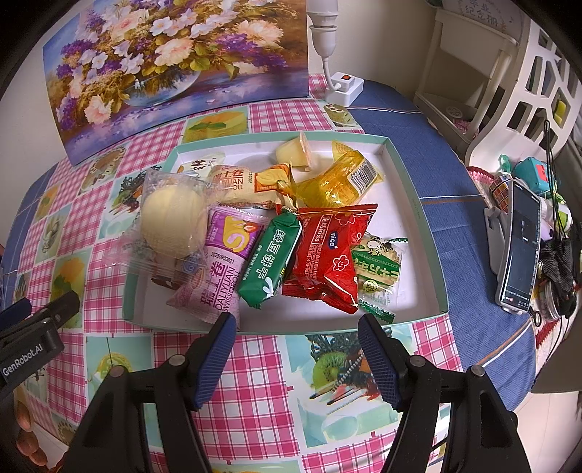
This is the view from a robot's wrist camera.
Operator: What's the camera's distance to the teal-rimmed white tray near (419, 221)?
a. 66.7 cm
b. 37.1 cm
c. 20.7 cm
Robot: c
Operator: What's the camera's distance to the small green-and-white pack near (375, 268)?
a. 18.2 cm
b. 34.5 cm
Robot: a
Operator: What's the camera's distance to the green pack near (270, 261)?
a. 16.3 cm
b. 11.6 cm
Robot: a
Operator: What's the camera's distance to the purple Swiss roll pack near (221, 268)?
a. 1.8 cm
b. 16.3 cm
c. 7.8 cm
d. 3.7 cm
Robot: b
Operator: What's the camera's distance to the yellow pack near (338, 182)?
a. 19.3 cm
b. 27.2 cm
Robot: a
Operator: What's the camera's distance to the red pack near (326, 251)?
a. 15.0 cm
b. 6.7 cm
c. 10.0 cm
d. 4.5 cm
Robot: a
